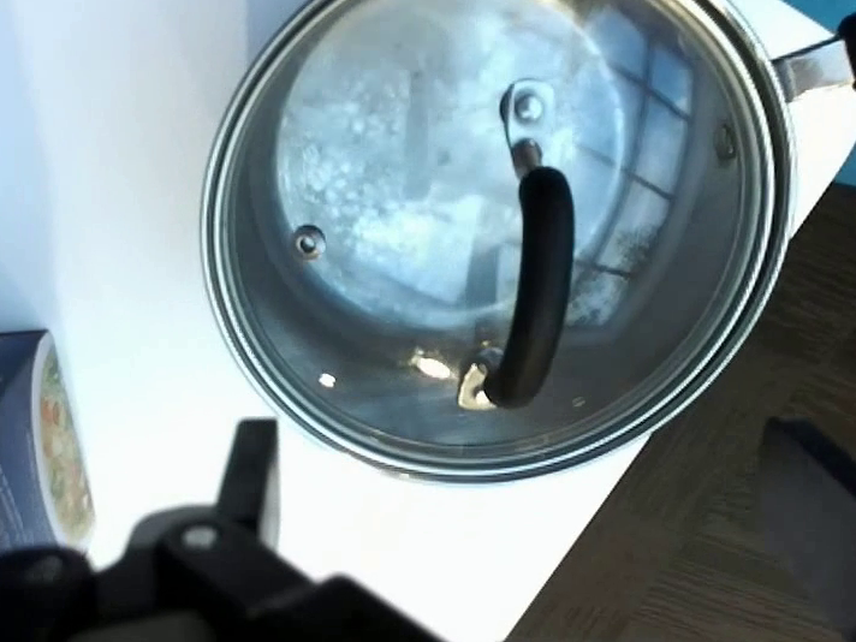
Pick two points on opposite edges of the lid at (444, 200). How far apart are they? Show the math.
Physical size ≈ 17.4 cm
Opposite edges: (207, 200), (783, 200)
Size in pixels = 783 - 207 = 576 px
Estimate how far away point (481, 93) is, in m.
0.33
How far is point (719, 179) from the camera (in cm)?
29.4
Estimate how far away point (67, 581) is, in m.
0.10
